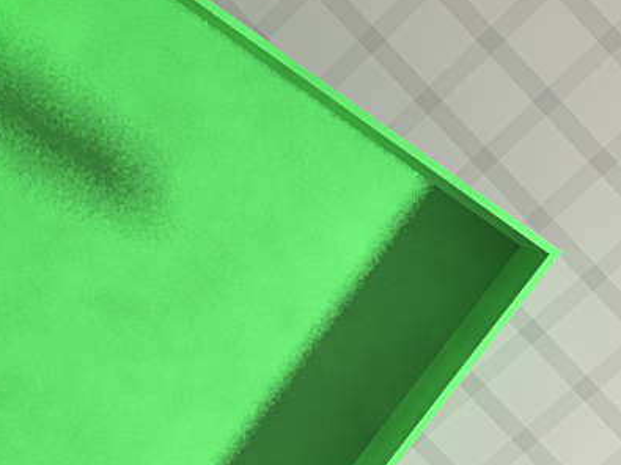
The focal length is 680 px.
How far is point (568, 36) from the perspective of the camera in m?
0.208

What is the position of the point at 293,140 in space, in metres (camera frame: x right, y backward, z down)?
(-0.006, -0.208, -0.028)

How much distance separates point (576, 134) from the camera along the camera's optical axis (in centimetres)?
20.9

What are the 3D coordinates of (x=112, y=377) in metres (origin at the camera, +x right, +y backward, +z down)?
(-0.064, -0.214, 0.047)

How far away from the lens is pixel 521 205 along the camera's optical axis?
21.1 cm

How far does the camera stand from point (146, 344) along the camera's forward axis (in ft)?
0.699

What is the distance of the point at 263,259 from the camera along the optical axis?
0.691 feet

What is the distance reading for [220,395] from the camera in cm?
21.4

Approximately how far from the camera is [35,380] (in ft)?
0.704

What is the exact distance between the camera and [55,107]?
0.209 metres
